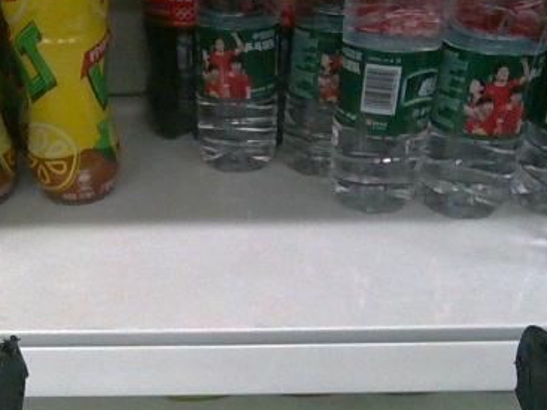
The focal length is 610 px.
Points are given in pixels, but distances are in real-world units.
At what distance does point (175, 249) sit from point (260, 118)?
139 millimetres

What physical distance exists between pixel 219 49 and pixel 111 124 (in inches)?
3.78

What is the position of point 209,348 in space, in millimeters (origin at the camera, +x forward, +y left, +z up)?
(312, 34, -76)

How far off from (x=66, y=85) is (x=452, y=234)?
274 millimetres

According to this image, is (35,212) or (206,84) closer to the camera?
(35,212)

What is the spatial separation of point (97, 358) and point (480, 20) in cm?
29.7

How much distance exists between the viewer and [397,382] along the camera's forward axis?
331 millimetres

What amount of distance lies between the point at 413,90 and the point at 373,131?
0.036 m

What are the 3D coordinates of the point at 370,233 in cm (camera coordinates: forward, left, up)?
(41.3, -6.5, -2.0)

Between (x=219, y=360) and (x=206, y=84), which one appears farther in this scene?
(x=206, y=84)

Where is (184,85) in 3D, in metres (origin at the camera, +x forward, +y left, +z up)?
(0.509, 0.076, 0.101)

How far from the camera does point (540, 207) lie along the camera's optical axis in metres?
0.444

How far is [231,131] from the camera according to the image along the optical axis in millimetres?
469

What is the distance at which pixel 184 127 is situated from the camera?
0.537 meters

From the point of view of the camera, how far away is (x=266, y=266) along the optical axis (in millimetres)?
373

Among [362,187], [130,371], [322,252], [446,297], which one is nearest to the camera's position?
[130,371]

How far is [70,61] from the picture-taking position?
37.6 cm

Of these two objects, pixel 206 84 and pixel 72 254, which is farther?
pixel 206 84

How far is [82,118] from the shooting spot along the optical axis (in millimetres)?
397

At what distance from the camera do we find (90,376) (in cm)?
30.8

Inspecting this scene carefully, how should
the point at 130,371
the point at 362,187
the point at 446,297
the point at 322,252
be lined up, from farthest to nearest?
the point at 362,187
the point at 322,252
the point at 446,297
the point at 130,371

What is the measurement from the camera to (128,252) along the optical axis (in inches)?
14.86

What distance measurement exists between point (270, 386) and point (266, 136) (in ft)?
0.719
